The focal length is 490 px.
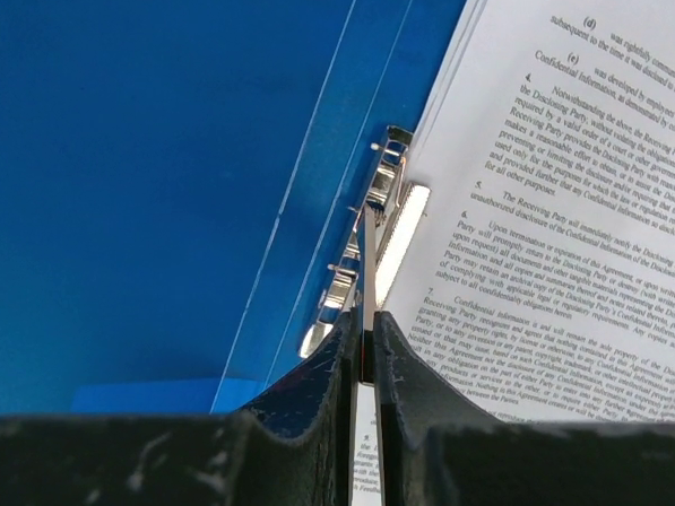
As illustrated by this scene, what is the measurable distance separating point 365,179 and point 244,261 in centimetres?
5.6

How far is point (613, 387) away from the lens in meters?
0.233

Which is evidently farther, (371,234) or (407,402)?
(371,234)

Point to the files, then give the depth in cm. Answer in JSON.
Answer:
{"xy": [634, 182], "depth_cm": 19.7}

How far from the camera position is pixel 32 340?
0.630ft

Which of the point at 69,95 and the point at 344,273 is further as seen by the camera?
the point at 344,273

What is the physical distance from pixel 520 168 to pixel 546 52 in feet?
0.144

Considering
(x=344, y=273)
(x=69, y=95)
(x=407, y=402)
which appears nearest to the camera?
(x=407, y=402)

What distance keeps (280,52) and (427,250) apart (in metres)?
0.092

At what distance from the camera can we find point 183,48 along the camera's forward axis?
6.52 inches

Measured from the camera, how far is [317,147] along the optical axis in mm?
180

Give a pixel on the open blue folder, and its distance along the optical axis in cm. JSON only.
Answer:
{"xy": [103, 172], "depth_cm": 17.6}

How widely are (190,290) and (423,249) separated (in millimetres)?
92

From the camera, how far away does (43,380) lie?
197 mm

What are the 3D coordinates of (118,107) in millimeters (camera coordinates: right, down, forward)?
(-73, -49, 169)

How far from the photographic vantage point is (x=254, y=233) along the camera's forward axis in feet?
0.617

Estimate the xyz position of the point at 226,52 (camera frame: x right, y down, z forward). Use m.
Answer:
(-0.037, -0.068, 0.167)

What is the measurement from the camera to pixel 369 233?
0.603 ft

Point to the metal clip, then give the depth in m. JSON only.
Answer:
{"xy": [380, 204], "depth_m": 0.186}

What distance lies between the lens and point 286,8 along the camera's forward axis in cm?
16.5
